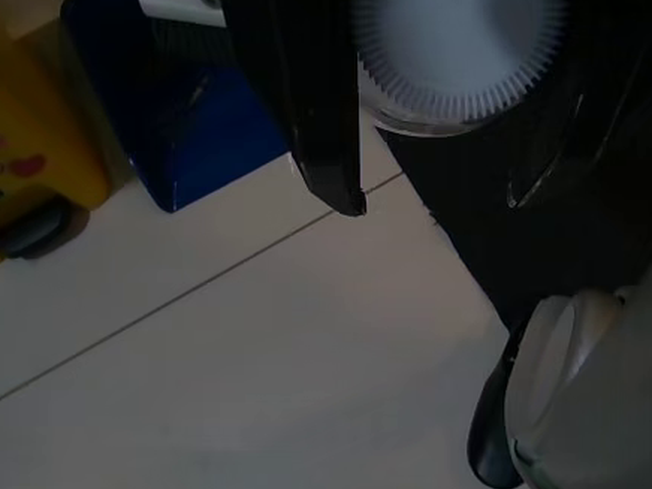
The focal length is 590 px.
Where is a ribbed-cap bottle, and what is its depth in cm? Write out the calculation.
Pixel: (458, 15)
Endpoints: (352, 20), (564, 20)
Apparent span = 564 − 352 = 212 px
Actual span ≈ 2.8 cm
Distance from the camera = focal length × actual span / apparent span = 590 × 2.8 / 212 = 7.8 cm
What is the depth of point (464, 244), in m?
0.677
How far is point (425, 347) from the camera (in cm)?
63.4
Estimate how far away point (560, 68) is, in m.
0.082
